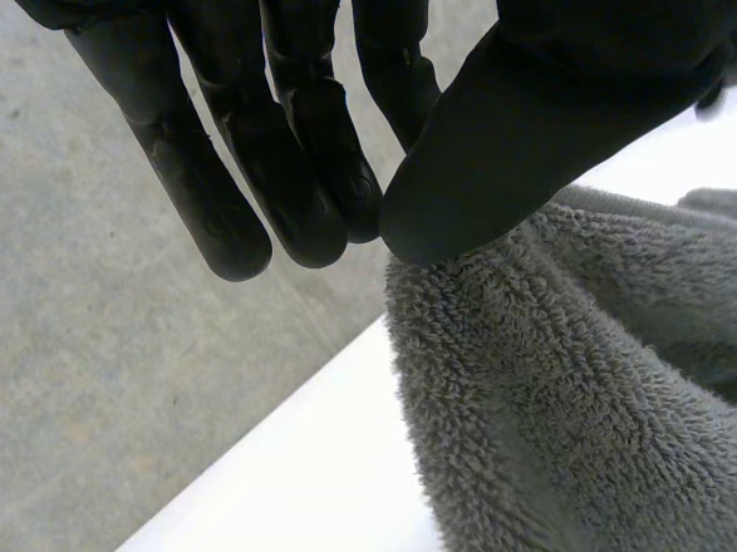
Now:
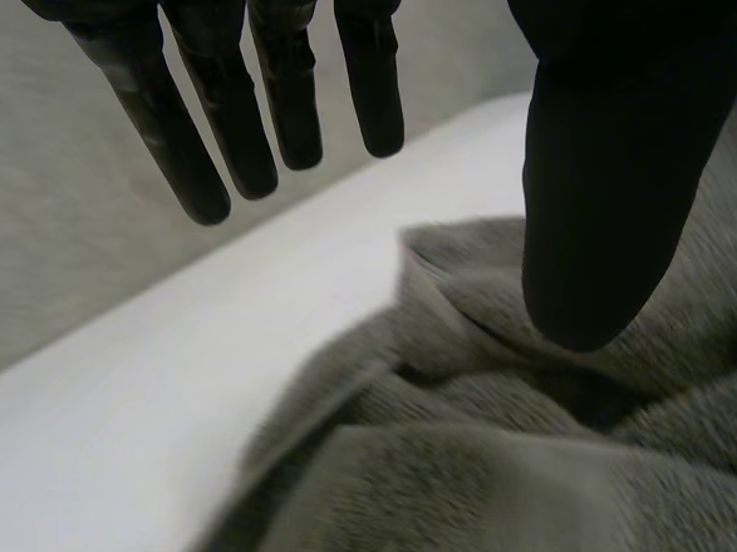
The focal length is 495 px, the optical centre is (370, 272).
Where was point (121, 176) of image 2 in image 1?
[267, 282]
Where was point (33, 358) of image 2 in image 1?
[225, 446]
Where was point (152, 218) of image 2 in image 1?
[296, 312]
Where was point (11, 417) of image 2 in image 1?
[225, 502]
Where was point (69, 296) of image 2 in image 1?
[243, 390]
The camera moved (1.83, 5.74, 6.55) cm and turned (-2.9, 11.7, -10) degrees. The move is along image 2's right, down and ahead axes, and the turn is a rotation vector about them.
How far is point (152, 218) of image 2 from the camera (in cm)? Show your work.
Match in image 1: (296, 312)
Lens distortion: small
Without the rotation = (296, 312) rotated by (2.9, -11.7, 10) degrees = (185, 265)
Parallax in y = 265 - 218 = 47 px
Pixels from centre = 265 - 272 = -7 px
Depth = (focal length * move down - pixels from centre * move ahead) / parallax = (495 * 5.74 - (-7) * 6.55) / 47 = (2841.3 - (-45.85)) / 47 = 2887.15 / 47 = 61.4 cm
